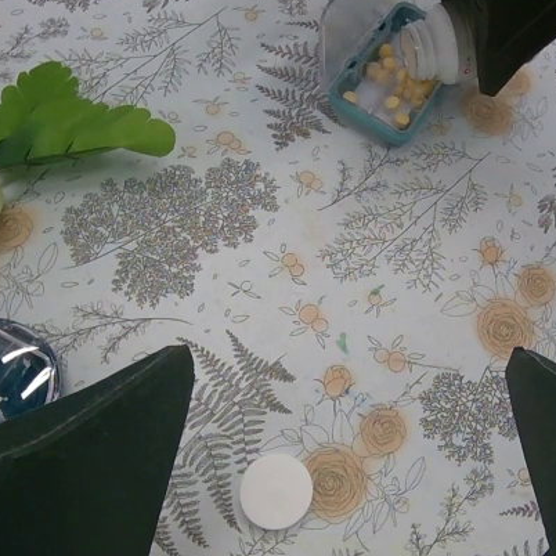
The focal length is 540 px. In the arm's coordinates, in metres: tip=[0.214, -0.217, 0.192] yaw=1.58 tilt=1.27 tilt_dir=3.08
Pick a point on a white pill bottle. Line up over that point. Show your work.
White pill bottle: pixel (439, 51)
Spot straight below the gripper: (289, 438)
Offset right in the image ≈ 0.075 m
Offset up in the image ≈ 0.230 m
Image right, in the arm's axes = (cos(yaw), sin(yaw)) = (cos(1.58), sin(1.58)) = (-0.009, 1.000)
Image up, in the arm's axes = (-sin(yaw), cos(yaw)) = (-1.000, -0.009)
Move = offset right × image right + offset up × image up = 0.075 × (-0.009, 1.000) + 0.230 × (-1.000, -0.009) = (-0.231, 0.073) m
Target = tip + move = (0.214, -0.217) + (-0.231, 0.073) = (-0.017, -0.144) m
Distance to move = √((-0.231)² + 0.073²) = 0.242 m
Lined up to begin with (within 0.02 m)? 0.242 ≥ 0.02, so no
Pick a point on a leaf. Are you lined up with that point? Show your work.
Leaf: pixel (51, 82)
Spot straight below the gripper: (289, 438)
Offset right in the image ≈ -0.163 m
Offset up in the image ≈ 0.213 m
Image right, in the arm's axes = (cos(yaw), sin(yaw)) = (cos(1.58), sin(1.58)) = (-0.009, 1.000)
Image up, in the arm's axes = (-sin(yaw), cos(yaw)) = (-1.000, -0.009)
Move = offset right × image right + offset up × image up = -0.163 × (-0.009, 1.000) + 0.213 × (-1.000, -0.009) = (-0.212, -0.165) m
Target = tip + move = (0.214, -0.217) + (-0.212, -0.165) = (0.002, -0.382) m
Distance to move = √((-0.212)² + (-0.165)²) = 0.269 m
Lined up (within 0.02 m)? 0.269 ≥ 0.02, so no
